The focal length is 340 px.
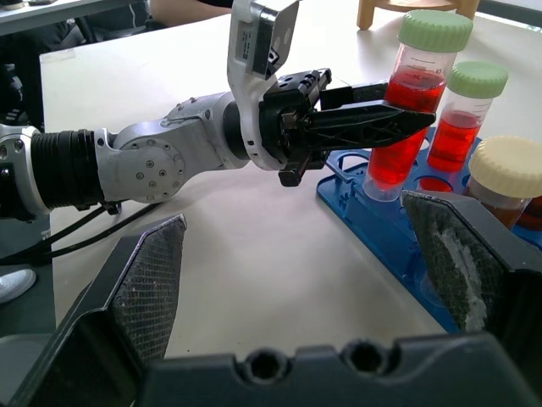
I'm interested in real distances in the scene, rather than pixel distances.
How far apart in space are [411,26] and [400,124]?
5.2 centimetres

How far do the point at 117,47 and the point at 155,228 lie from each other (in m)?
0.640

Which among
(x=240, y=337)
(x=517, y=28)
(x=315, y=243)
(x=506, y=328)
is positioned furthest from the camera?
(x=517, y=28)

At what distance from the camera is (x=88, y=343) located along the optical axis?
0.196 feet

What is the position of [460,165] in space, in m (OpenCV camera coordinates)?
(0.145, -0.029, 0.249)

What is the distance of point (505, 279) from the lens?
0.060m

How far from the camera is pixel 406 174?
23.8 cm

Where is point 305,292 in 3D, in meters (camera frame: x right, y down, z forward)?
(0.028, 0.063, 0.239)

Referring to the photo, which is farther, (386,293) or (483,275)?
(386,293)

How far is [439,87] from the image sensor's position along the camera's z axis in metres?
0.190

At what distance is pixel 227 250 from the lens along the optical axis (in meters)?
0.263

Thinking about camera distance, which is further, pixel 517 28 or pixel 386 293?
pixel 517 28

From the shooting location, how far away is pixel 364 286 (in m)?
0.243

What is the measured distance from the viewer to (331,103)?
257mm

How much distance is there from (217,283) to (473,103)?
0.692ft

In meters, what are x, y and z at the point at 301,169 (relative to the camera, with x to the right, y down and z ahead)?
(0.023, -0.023, 0.218)

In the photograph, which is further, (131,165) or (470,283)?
(131,165)

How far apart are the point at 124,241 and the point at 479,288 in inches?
3.06

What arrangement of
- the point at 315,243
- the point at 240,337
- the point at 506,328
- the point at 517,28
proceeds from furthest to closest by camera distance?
the point at 517,28 > the point at 315,243 > the point at 240,337 > the point at 506,328

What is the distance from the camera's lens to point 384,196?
0.245 meters

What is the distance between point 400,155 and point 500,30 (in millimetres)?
608

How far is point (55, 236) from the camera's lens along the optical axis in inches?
10.74

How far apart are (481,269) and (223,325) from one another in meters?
0.184
